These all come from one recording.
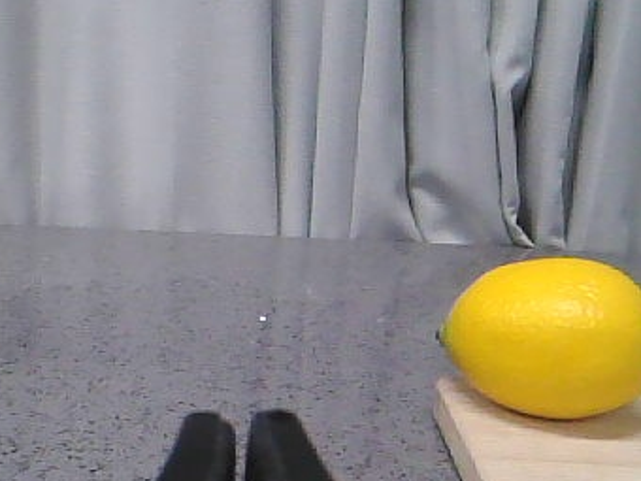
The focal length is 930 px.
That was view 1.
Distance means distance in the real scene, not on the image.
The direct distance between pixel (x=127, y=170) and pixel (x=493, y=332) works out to 42.4 cm.
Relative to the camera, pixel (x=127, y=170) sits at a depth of 73.4 cm.
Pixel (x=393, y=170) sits 74.2 cm from the camera.
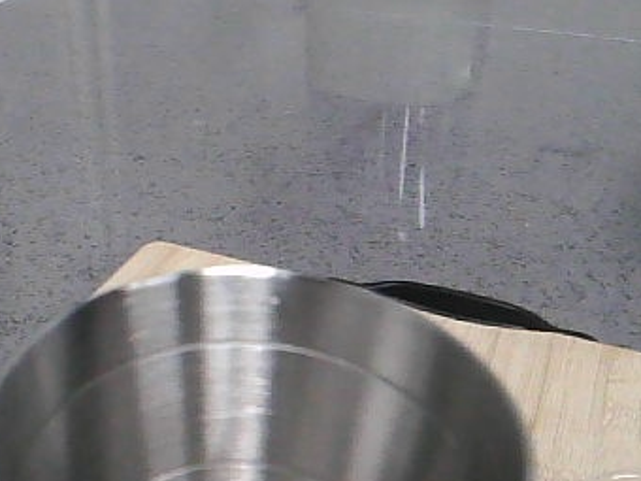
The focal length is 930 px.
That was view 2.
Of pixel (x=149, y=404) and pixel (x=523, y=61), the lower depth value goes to pixel (x=149, y=404).
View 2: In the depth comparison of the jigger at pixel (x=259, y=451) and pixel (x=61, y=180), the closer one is the jigger at pixel (x=259, y=451).
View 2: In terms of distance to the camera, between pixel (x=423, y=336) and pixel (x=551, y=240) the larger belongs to pixel (x=551, y=240).
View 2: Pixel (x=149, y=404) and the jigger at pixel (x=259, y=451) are 1.4 cm apart.
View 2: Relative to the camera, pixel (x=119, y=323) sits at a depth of 9.7 cm.
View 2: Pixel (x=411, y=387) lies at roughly 9.5 cm from the camera.
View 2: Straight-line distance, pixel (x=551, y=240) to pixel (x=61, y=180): 26.3 cm.
